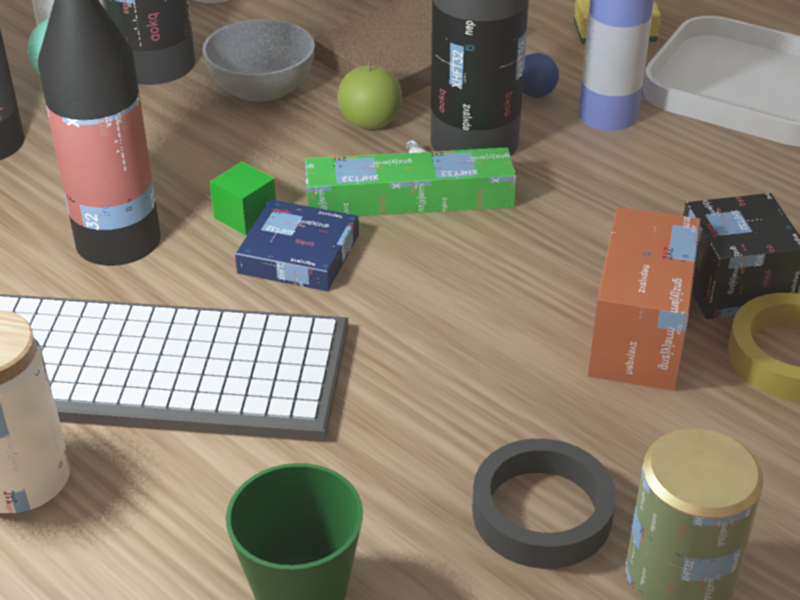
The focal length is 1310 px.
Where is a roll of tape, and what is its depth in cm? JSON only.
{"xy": [535, 542], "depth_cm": 88.0}
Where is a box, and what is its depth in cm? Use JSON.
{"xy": [742, 252], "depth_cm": 105.2}
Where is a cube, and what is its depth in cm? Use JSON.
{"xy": [241, 196], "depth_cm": 115.4}
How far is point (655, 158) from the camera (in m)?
1.27
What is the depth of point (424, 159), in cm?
120.4
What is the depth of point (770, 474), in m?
0.96
